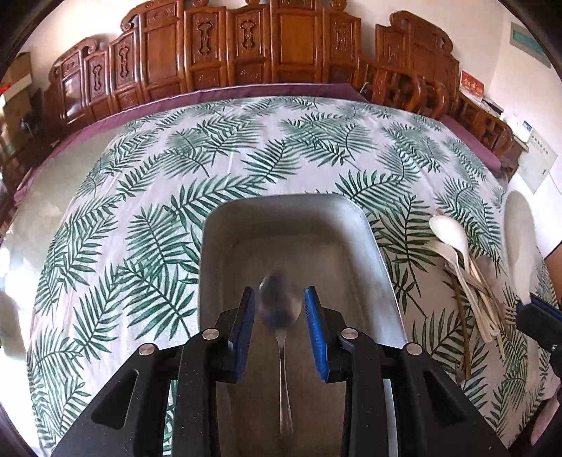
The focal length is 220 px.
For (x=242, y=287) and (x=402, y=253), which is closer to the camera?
(x=242, y=287)

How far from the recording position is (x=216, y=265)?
161mm

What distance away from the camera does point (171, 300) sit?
17.0 cm

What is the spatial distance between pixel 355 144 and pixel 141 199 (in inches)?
13.44

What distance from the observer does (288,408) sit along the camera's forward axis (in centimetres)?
12.3

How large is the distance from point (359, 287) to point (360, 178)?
6.47 inches

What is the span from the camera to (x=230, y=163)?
0.922 feet

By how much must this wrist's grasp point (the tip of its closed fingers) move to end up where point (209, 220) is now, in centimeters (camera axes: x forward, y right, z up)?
(2.1, -5.1, 4.9)

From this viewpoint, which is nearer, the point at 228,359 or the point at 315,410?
the point at 228,359

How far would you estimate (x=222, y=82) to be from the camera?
86.7 cm

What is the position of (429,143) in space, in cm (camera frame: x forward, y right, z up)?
(37.5, 34.3, 22.2)

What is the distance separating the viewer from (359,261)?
173 mm

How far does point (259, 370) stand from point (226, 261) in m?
0.10

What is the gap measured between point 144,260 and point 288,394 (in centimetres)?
18.5

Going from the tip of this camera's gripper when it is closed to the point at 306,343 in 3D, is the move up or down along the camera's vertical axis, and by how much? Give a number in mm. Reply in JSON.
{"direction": "down", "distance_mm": 47}

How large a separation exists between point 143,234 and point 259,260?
137 mm

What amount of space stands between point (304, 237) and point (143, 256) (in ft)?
0.55

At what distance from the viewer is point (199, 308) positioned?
114mm

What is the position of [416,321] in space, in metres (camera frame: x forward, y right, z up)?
(0.162, 0.127, -0.077)

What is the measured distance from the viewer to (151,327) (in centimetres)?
15.3

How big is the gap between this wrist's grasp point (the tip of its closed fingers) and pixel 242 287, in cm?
5.8

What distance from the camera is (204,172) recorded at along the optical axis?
0.27m

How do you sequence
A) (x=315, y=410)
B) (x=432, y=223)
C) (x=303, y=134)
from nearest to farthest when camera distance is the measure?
(x=315, y=410), (x=432, y=223), (x=303, y=134)

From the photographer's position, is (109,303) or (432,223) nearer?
(109,303)

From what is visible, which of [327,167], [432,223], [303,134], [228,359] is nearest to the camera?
[228,359]

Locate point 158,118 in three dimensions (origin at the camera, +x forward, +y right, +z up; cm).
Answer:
(40.1, -29.6, 29.0)

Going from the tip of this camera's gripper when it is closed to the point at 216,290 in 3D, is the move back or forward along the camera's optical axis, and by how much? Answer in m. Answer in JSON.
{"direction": "forward", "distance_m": 0.025}
